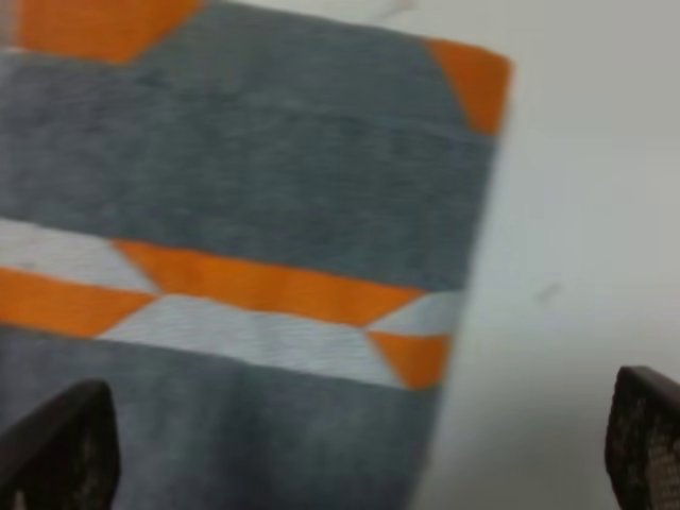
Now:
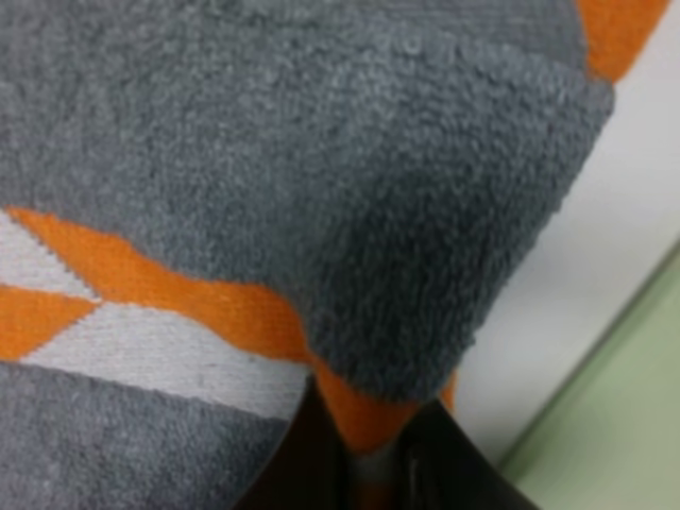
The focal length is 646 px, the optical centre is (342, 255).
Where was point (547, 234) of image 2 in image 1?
out of view
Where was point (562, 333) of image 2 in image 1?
out of view
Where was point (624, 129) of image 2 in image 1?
out of view
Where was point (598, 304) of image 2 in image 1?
out of view
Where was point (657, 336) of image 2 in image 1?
out of view
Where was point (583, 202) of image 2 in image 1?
out of view
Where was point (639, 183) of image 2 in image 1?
out of view
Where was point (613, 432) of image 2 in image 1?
out of view
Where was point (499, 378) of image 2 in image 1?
out of view
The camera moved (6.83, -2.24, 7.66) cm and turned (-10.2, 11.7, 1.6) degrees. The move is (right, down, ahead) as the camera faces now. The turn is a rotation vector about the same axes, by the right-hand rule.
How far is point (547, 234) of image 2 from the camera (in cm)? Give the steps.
Match in image 1: out of view, so can't triangulate
Depth ≈ 18.5 cm
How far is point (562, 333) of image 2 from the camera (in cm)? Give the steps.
Match in image 1: out of view, so can't triangulate
Depth ≈ 20.1 cm
